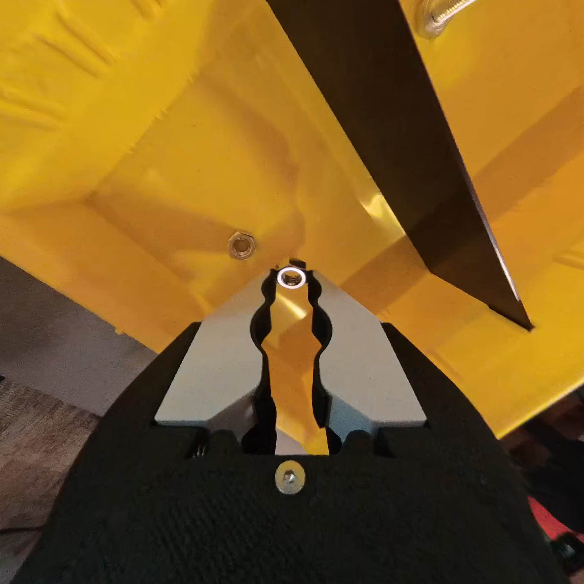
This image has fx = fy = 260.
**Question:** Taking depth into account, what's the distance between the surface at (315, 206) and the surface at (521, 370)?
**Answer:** approx. 14.0 centimeters

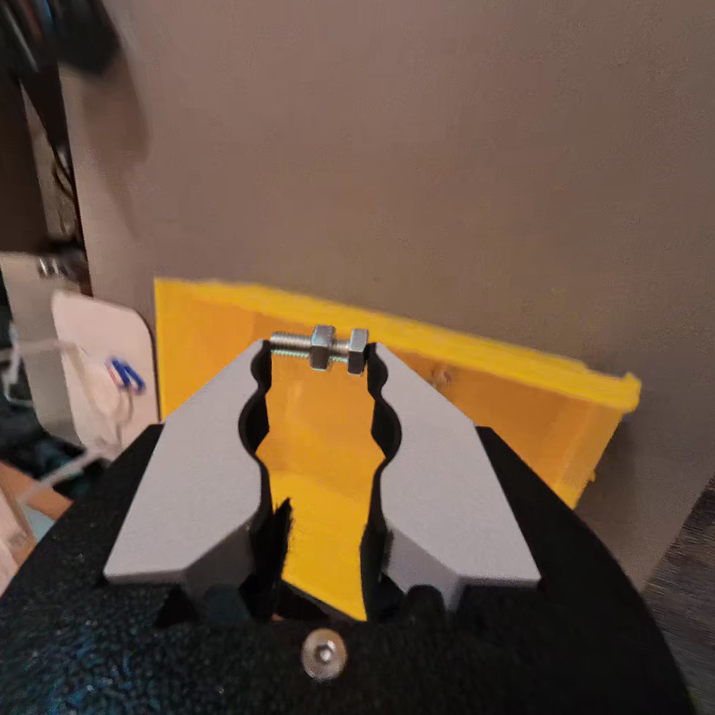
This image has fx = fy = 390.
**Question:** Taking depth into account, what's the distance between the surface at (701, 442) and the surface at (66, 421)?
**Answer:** approx. 69.9 centimeters

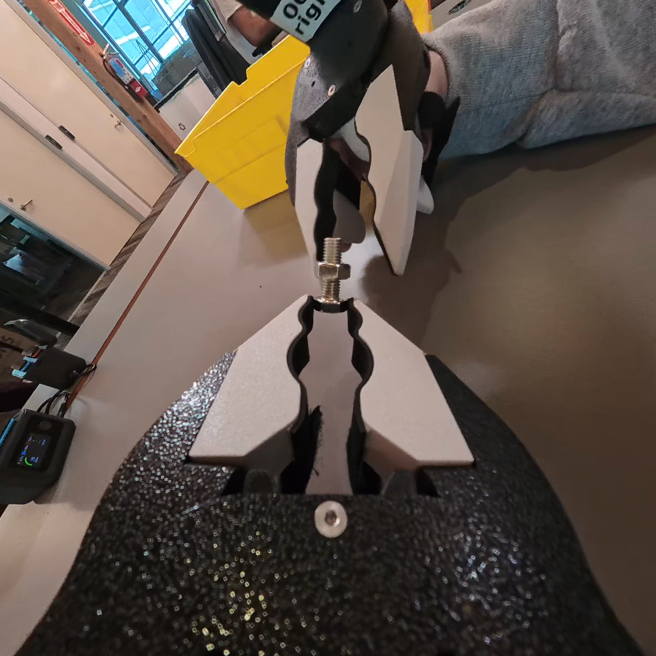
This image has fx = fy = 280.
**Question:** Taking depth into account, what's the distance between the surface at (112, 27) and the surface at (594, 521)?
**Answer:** approx. 669.7 centimeters

